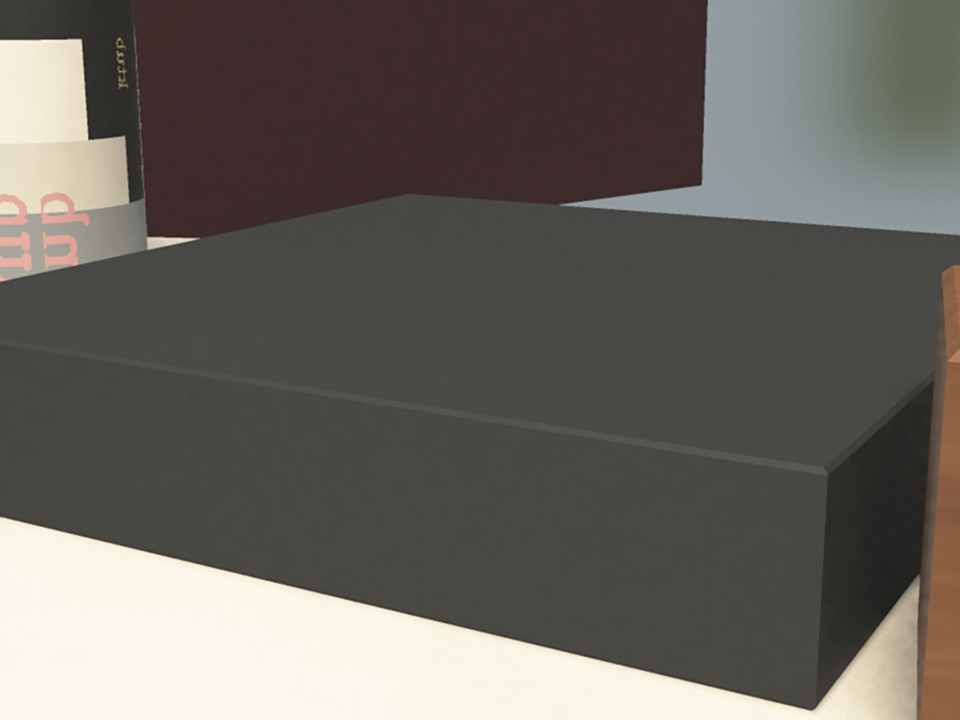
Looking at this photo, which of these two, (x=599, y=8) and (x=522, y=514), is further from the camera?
(x=599, y=8)

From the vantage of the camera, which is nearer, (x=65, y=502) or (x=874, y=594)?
(x=874, y=594)

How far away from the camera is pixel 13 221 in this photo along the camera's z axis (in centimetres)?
43.7

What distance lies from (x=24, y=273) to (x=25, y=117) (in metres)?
0.046

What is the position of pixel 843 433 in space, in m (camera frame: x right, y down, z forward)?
(0.053, 0.011, 0.215)

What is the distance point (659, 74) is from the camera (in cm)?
576.4

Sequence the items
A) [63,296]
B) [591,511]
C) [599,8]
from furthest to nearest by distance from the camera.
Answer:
[599,8] → [63,296] → [591,511]

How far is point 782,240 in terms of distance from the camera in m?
0.382

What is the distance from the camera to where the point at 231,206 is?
4.570m

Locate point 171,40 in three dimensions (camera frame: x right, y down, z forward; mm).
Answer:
(-901, -933, 4333)

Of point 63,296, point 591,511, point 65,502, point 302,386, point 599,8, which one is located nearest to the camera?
point 591,511

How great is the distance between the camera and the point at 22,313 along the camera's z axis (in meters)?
0.299

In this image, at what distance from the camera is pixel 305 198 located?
475.0 cm

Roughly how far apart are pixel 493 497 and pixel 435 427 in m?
0.014

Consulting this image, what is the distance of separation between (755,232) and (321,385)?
0.608ft

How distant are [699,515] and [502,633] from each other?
0.134 ft

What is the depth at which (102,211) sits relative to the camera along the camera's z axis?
44.8cm

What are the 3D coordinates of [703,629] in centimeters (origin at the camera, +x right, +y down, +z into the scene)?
(3.2, 3.9, 21.4)

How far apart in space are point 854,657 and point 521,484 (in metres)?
0.056

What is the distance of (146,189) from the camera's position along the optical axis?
4364 mm

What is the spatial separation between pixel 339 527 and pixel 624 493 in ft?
0.174

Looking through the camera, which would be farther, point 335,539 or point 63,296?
point 63,296

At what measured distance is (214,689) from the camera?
0.216 m
